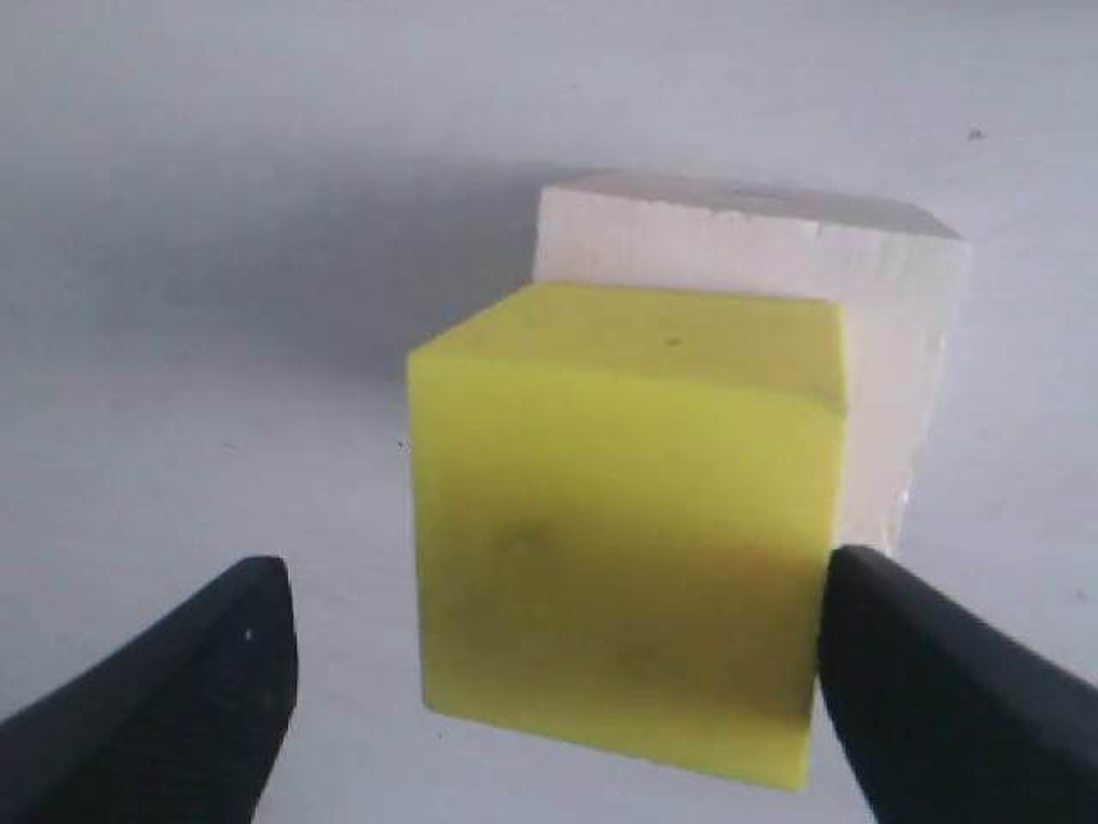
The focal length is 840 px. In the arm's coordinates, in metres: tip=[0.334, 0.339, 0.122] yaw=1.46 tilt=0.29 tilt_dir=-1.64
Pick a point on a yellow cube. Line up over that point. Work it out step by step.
Yellow cube: at (628, 533)
Going straight down, the gripper lands at: (568, 589)
Gap right in the image ≈ 0.009 m
Gap up in the image ≈ 0.011 m
Image right, in the arm's axes = (cos(yaw), sin(yaw)) = (cos(1.46), sin(1.46)) = (0.111, 0.994)
Image up, in the arm's axes = (-sin(yaw), cos(yaw)) = (-0.994, 0.111)
Move = gap right × image right + gap up × image up = 0.009 × (0.111, 0.994) + 0.011 × (-0.994, 0.111) = (-0.010, 0.010) m
New position = tip + move = (0.334, 0.339) + (-0.010, 0.010) = (0.324, 0.349) m
Distance to move = √((-0.010)² + 0.010²) = 0.014 m
Lined up to begin with (within 0.02 m)? 0.014 < 0.02, so yes
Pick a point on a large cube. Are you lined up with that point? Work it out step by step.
Large cube: at (858, 325)
Going straight down, the gripper lands at: (568, 589)
Gap right in the image ≈ 0.040 m
Gap up in the image ≈ 0.028 m
Image right, in the arm's axes = (cos(yaw), sin(yaw)) = (cos(1.46), sin(1.46)) = (0.111, 0.994)
Image up, in the arm's axes = (-sin(yaw), cos(yaw)) = (-0.994, 0.111)
Move = gap right × image right + gap up × image up = 0.040 × (0.111, 0.994) + 0.028 × (-0.994, 0.111) = (-0.023, 0.043) m
New position = tip + move = (0.334, 0.339) + (-0.023, 0.043) = (0.311, 0.382) m
Distance to move = √((-0.023)² + 0.043²) = 0.049 m
Lined up (within 0.02 m)? 0.049 ≥ 0.02, so no
